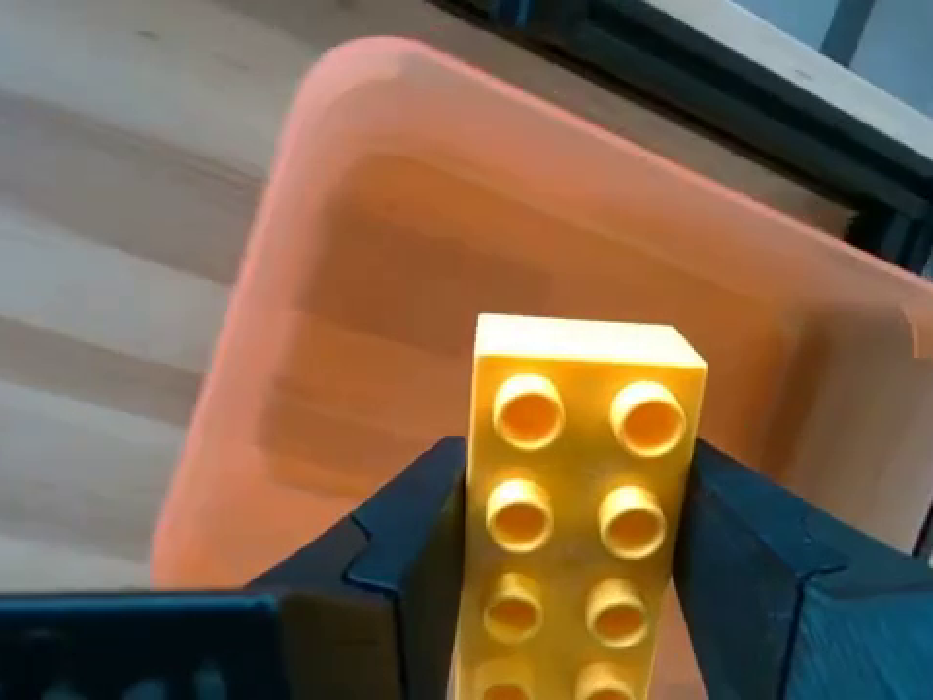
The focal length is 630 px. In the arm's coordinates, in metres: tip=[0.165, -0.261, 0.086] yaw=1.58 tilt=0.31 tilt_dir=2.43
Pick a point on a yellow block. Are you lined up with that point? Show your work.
Yellow block: pixel (584, 487)
Spot straight below the gripper: (564, 457)
Gap right in the image ≈ -0.003 m
Gap up in the image ≈ 0.001 m
Image right, in the arm's axes = (cos(yaw), sin(yaw)) = (cos(1.58), sin(1.58)) = (-0.009, 1.000)
Image up, in the arm's axes = (-sin(yaw), cos(yaw)) = (-1.000, -0.009)
Move = gap right × image right + gap up × image up = -0.003 × (-0.009, 1.000) + 0.001 × (-1.000, -0.009) = (-0.001, -0.003) m
Target = tip + move = (0.165, -0.261) + (-0.001, -0.003) = (0.164, -0.264) m
Distance to move = √((-0.001)² + (-0.003)²) = 0.003 m
Lined up (within 0.02 m)? 0.003 < 0.02, so yes
